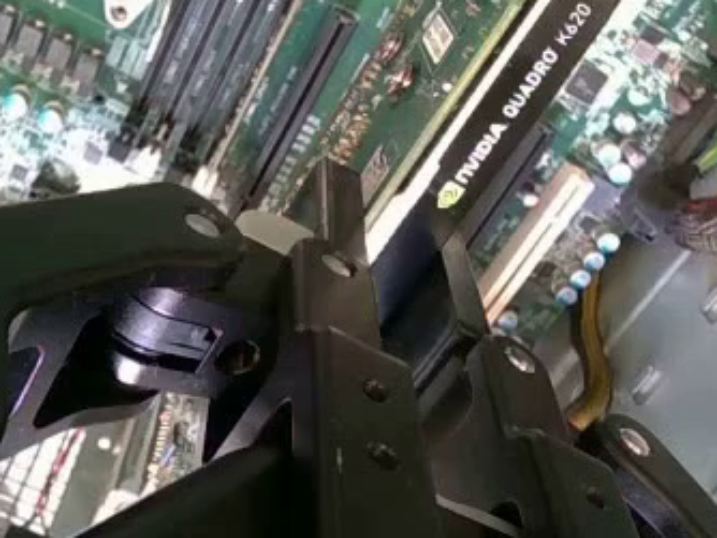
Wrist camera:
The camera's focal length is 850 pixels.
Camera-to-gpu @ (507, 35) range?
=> Approx. 13.1 centimetres.
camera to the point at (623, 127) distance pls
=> Approx. 30.7 centimetres.
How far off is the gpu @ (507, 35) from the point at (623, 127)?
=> Approx. 19.1 centimetres.
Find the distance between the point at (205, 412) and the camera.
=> Approx. 11.2 centimetres.
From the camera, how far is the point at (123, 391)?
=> Approx. 10.4 centimetres.
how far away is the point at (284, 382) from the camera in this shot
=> Approx. 9.7 centimetres.
